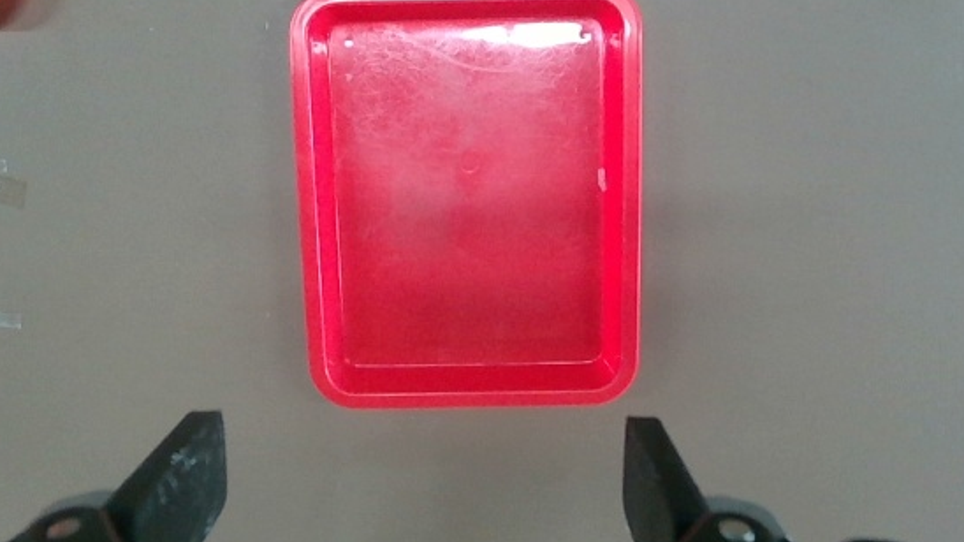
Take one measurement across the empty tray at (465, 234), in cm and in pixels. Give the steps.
Real span ≈ 26.4 cm
Edge pixels: (300, 197), (639, 192)
Apparent span = √((639 - 300)² + (197 - 192)²) = 339 px
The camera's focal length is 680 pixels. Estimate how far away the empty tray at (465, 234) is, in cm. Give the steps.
Depth = focal length × real span / apparent span = 680 × 26.4 / 339 = 53.0 cm
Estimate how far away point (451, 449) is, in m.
0.591
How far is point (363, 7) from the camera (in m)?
0.518
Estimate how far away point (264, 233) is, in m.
0.567
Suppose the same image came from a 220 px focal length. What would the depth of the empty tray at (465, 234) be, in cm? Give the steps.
Depth = focal length × real span / apparent span = 220 × 26.4 / 339 = 17.1 cm
